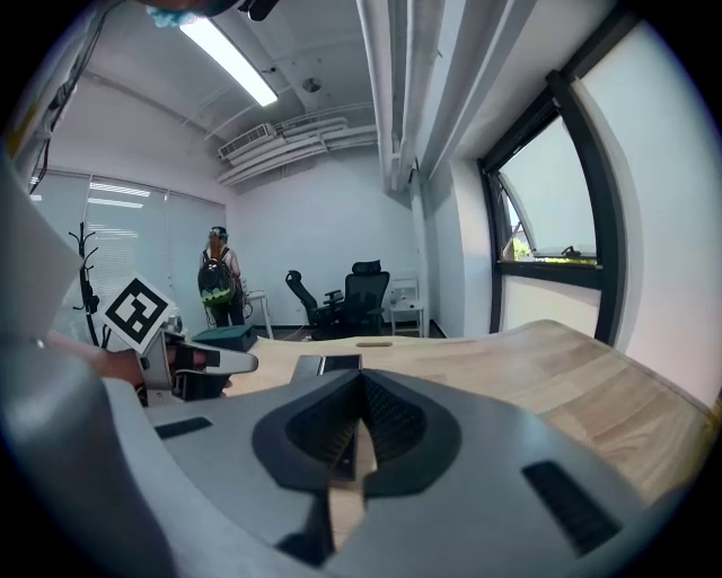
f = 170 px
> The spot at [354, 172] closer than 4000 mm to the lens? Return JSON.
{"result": true}
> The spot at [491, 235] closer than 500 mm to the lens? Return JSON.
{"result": false}
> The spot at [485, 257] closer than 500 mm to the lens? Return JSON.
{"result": false}
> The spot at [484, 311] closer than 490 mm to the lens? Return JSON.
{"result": false}
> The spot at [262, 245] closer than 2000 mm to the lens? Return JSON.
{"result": false}
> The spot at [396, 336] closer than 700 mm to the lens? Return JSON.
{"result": true}
